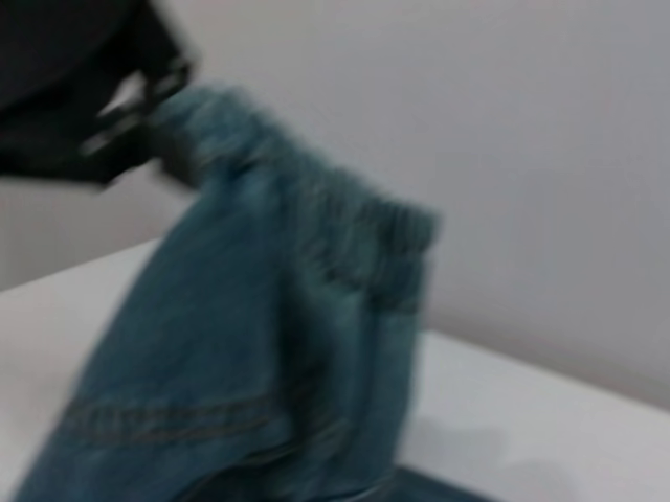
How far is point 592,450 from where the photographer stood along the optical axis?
368 millimetres

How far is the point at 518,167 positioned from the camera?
1.391 feet

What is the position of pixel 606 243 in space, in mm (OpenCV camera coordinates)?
(165, -6, 400)

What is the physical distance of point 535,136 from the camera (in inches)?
16.07

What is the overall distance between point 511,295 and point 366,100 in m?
0.186

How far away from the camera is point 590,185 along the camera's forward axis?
394 millimetres

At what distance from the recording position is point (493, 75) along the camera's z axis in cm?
41.5

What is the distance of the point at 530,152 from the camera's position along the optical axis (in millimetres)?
415

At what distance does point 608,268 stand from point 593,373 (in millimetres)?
79

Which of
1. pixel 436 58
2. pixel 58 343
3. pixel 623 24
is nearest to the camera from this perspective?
pixel 623 24

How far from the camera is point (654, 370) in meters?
0.406

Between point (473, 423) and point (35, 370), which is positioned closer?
point (473, 423)

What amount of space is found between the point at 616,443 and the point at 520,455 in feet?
0.186

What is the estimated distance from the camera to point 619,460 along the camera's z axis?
360 mm

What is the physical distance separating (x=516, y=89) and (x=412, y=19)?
92 millimetres

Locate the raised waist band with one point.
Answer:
(386, 235)

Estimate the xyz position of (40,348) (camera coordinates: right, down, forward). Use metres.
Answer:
(-0.270, 0.086, 0.574)
